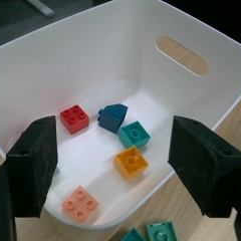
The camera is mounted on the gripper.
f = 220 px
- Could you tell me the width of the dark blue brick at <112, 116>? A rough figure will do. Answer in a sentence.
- The dark blue brick at <112, 116> is roughly 0.04 meters across.
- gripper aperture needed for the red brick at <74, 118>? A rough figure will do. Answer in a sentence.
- A gripper closing on the red brick at <74, 118> needs an opening of about 0.04 meters.
